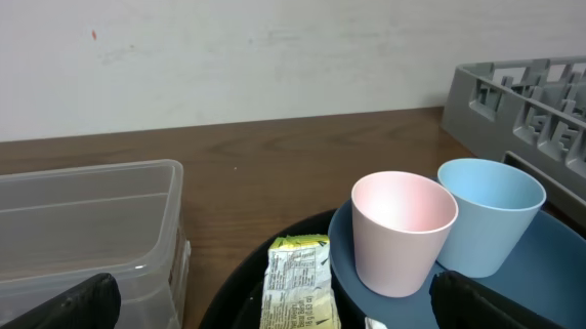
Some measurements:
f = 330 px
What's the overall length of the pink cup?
Approximately 9.9 centimetres

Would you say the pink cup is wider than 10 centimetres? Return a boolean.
False

